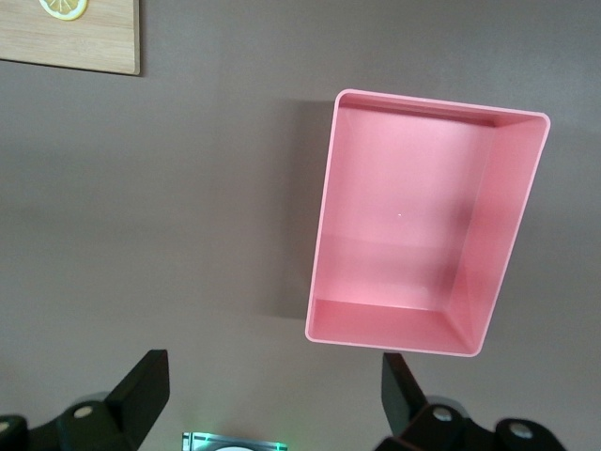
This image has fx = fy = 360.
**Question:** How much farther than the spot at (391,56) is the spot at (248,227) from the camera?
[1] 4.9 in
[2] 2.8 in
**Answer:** 2

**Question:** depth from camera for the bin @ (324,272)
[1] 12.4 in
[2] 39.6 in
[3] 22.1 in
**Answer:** 3

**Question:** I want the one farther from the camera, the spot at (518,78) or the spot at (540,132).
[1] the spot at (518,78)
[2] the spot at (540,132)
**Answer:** 1

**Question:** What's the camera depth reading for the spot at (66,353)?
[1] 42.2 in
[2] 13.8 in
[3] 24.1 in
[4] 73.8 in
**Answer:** 3

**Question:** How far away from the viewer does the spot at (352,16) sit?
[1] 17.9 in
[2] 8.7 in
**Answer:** 1

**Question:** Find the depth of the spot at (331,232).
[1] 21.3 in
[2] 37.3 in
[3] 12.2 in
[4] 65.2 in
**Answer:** 1

